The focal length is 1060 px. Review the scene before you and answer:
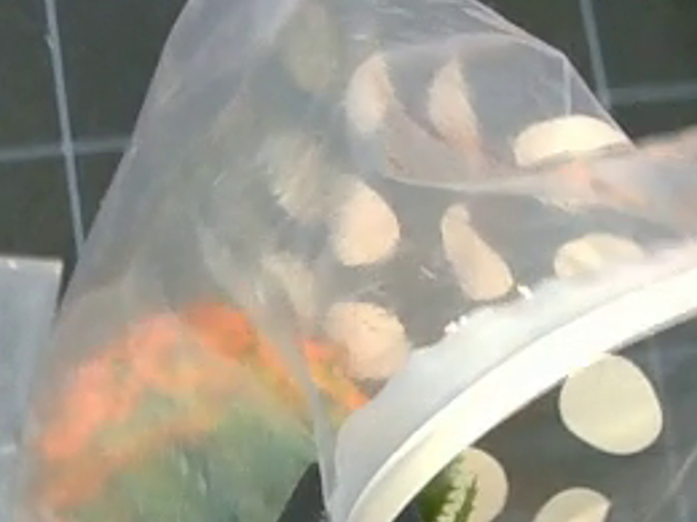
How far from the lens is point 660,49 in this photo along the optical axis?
444mm

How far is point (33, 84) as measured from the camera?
0.399 meters

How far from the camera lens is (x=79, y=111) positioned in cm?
40.0

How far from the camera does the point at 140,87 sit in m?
0.405

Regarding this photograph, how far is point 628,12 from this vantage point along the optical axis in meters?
0.445

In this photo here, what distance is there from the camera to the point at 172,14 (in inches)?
16.32

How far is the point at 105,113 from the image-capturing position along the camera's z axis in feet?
1.316

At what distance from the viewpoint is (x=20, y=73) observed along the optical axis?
0.400 metres
